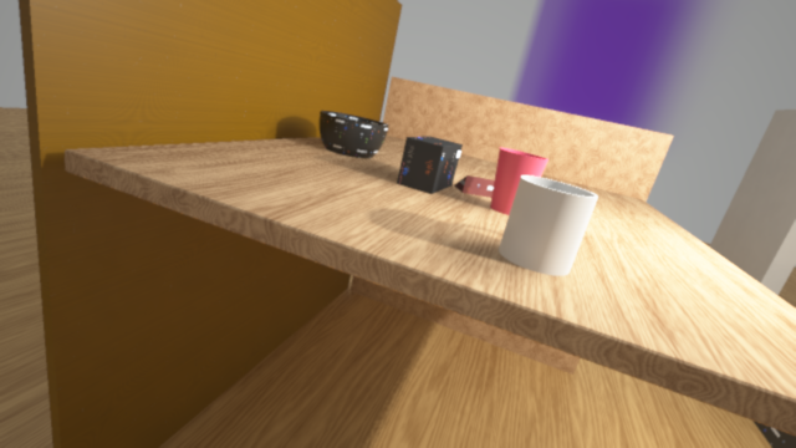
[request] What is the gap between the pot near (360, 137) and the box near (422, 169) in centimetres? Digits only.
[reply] 12.9
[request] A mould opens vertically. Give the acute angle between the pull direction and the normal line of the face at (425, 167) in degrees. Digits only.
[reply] 90
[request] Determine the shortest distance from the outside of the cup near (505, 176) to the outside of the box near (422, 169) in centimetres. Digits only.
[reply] 8.7
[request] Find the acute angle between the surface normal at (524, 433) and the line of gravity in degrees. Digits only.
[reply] 0
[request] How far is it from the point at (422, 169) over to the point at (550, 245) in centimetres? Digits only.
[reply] 31.9
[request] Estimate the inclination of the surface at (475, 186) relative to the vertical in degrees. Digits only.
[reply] 0
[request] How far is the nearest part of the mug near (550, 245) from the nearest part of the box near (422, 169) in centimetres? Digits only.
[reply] 21.8
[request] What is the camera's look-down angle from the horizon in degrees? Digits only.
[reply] 18
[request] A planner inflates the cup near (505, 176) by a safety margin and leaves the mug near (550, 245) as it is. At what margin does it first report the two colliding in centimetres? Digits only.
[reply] 13.9
